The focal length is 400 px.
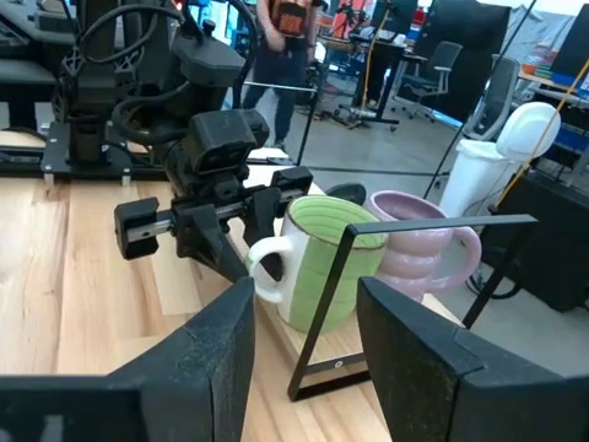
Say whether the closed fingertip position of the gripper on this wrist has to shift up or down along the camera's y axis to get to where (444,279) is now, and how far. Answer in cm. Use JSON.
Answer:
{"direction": "down", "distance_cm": 4.2}

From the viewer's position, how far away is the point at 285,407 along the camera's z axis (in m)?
0.339

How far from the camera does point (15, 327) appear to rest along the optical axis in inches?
13.36

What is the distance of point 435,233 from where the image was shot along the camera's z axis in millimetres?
356

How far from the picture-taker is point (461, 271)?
0.421 meters

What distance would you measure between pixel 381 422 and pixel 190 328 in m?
0.330

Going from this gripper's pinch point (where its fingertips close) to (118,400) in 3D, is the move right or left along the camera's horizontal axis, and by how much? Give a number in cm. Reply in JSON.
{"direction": "left", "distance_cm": 2.0}

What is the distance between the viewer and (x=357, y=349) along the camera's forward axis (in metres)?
0.357

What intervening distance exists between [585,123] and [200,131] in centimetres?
272.2

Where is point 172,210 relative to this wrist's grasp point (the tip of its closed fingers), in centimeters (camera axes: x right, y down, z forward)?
(-10.9, -2.8, 22.2)

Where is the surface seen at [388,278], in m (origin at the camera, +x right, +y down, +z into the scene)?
(0.086, 0.053, 0.372)

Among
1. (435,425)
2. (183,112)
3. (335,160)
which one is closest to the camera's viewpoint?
(435,425)

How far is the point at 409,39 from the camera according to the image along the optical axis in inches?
176.94

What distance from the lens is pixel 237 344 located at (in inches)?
2.91

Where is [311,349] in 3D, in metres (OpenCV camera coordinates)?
(0.013, 0.103, 0.317)

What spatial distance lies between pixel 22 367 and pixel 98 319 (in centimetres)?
7.4

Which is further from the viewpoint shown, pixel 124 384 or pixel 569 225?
pixel 569 225

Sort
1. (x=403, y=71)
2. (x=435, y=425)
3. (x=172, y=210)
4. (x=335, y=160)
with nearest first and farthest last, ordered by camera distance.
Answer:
1. (x=435, y=425)
2. (x=172, y=210)
3. (x=335, y=160)
4. (x=403, y=71)

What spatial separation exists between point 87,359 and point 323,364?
20.3 centimetres

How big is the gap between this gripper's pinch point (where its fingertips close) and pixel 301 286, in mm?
213

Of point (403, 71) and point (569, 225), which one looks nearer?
point (569, 225)

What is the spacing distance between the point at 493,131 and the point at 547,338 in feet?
5.073

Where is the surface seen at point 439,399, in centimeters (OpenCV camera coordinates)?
(2.4, 2.9, 6.6)

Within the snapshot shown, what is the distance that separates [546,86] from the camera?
2940mm

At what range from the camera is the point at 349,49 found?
3959mm
